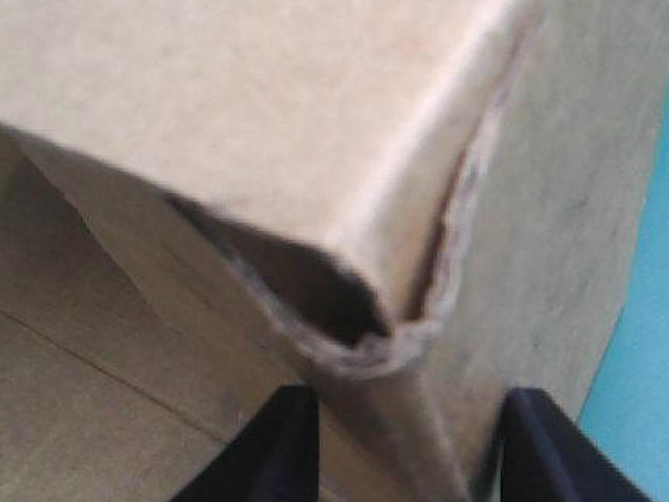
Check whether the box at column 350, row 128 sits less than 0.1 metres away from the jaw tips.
yes
